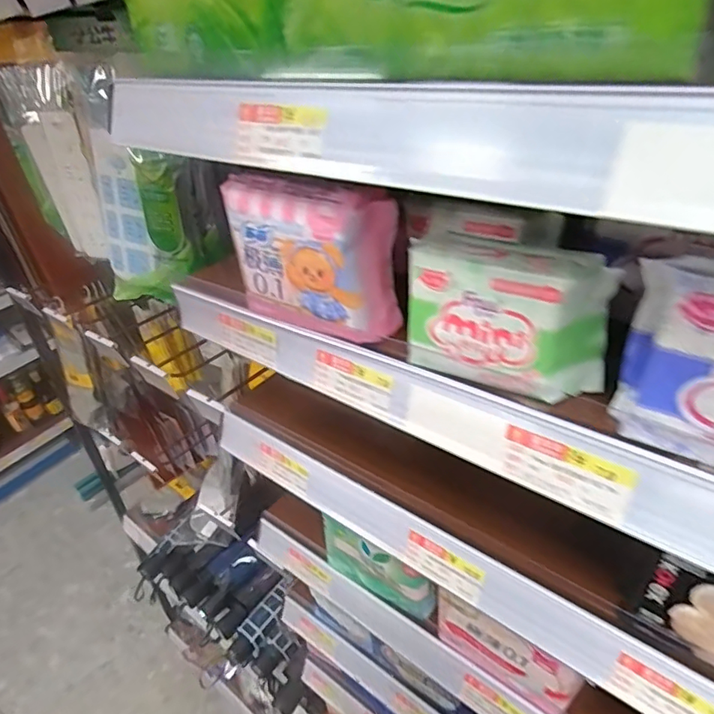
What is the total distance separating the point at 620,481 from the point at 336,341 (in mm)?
177

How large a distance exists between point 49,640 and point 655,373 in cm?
224.0

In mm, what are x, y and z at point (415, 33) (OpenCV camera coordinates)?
(24, -134, 211)

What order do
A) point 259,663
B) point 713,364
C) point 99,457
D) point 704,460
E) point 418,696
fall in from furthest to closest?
point 99,457 > point 259,663 > point 418,696 > point 704,460 > point 713,364

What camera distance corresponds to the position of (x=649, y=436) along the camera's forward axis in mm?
236

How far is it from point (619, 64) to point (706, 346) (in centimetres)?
11.2

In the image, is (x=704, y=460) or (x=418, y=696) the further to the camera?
(x=418, y=696)

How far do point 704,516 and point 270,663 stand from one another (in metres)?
0.922

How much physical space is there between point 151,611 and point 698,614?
195.0 cm

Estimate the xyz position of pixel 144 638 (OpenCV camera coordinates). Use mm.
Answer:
(-723, 958, 1739)

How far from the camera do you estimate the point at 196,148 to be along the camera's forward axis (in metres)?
0.296

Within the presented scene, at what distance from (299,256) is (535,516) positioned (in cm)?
27.7

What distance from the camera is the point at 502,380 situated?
27.1cm

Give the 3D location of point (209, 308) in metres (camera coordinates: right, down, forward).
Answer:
(-0.116, -0.038, 0.402)

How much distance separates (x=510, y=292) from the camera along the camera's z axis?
24.3 centimetres

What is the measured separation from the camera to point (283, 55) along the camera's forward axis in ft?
0.846

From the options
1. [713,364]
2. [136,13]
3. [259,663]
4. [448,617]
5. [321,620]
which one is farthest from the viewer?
[259,663]

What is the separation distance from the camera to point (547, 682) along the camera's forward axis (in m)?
0.412

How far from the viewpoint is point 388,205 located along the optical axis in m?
0.280

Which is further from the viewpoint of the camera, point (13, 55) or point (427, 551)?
point (13, 55)

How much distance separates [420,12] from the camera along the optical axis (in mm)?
206

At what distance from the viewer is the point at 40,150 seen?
2.349 feet

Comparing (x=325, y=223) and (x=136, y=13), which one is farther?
(x=136, y=13)
